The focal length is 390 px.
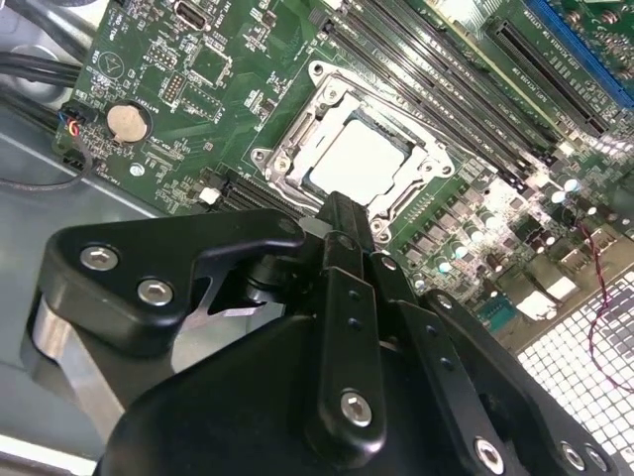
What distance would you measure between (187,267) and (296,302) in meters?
0.039

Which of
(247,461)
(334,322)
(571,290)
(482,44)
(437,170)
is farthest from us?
(571,290)

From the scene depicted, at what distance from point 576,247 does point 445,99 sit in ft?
0.437

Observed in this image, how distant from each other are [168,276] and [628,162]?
0.913ft

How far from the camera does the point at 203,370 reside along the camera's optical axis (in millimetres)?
66

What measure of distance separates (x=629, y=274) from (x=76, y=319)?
0.925 ft

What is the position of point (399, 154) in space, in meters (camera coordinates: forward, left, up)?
(0.219, -0.047, 0.046)

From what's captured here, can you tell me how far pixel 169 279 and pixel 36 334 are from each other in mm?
28

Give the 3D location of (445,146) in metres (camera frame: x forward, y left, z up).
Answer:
(0.221, -0.073, 0.051)

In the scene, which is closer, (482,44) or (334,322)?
(334,322)

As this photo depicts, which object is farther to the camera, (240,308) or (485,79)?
(485,79)

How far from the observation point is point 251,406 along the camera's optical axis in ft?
0.206

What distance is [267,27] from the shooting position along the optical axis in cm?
19.1

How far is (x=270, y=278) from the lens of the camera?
0.108m

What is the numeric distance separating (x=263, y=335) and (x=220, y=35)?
168 mm

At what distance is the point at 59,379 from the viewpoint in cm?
7.7

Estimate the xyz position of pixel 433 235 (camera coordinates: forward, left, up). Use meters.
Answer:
(0.250, -0.075, 0.000)

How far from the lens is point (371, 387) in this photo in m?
0.069

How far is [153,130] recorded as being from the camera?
0.214 m

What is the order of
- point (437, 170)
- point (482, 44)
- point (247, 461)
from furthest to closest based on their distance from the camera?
point (437, 170), point (482, 44), point (247, 461)

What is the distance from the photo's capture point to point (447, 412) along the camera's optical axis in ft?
0.229

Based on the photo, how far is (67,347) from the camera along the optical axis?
70mm

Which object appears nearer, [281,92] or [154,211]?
[281,92]
